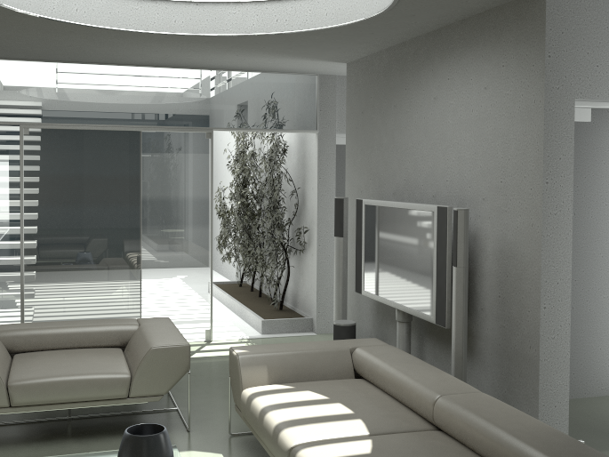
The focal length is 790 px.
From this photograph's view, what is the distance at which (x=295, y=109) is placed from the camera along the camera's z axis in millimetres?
8033

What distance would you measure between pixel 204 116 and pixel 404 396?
4333 millimetres

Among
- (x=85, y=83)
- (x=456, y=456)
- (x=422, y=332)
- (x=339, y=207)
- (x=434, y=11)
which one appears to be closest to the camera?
(x=456, y=456)

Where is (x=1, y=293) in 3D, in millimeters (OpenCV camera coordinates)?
(-2794, 601, 7313)

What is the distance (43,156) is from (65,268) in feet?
3.49

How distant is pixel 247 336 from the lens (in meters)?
8.09

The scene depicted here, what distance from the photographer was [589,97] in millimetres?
4423

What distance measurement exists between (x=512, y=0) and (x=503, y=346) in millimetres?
2067

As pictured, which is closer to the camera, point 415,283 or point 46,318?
point 415,283

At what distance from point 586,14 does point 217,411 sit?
352cm

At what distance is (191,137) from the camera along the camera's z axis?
770 centimetres

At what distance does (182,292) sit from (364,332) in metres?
1.93

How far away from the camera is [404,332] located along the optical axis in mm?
5752

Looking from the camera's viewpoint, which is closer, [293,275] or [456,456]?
[456,456]

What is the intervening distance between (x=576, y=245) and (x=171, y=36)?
3316mm

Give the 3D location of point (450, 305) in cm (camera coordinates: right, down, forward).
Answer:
(92, 49, 501)

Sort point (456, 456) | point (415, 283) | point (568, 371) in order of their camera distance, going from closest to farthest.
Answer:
point (456, 456) < point (568, 371) < point (415, 283)

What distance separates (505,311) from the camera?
15.6 feet

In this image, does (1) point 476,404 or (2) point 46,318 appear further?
(2) point 46,318

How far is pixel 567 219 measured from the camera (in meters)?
4.43

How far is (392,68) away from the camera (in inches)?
248

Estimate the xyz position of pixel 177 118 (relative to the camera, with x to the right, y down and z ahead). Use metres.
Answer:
(-1.24, -1.07, 7.68)

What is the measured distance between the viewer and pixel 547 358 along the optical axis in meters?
4.45
